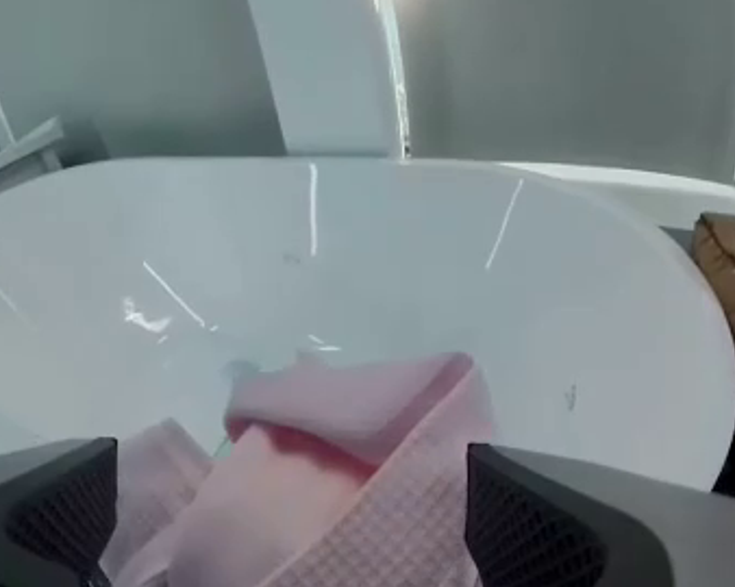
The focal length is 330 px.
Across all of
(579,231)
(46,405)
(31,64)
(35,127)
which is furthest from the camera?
(35,127)

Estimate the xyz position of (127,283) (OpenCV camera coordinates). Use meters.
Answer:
(-0.590, -0.023, 0.677)

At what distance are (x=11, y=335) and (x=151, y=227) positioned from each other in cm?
41.0

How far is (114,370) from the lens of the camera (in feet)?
2.060

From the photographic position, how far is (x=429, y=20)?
541mm

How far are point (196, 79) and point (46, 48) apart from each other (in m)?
0.708

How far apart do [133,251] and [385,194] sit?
605 mm

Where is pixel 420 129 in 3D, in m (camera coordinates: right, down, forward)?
(0.126, -0.352, 0.687)

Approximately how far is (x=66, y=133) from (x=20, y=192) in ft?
1.799

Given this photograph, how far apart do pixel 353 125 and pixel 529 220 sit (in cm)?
33.7

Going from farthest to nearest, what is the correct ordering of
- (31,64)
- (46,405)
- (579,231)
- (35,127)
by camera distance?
1. (35,127)
2. (31,64)
3. (46,405)
4. (579,231)

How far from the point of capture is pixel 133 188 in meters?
0.641

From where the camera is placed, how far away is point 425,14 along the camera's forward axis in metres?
0.534

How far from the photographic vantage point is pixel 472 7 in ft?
1.672

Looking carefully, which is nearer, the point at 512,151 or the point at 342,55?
the point at 342,55

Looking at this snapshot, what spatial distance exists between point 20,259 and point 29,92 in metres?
0.935

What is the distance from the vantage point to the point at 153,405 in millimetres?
622

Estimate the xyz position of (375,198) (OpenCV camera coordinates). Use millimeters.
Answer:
(16, -161, 560)

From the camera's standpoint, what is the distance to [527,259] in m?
0.440

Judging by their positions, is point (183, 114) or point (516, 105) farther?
point (183, 114)

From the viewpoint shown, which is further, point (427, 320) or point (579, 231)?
point (427, 320)

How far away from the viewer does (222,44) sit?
610mm

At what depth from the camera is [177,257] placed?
0.680 metres
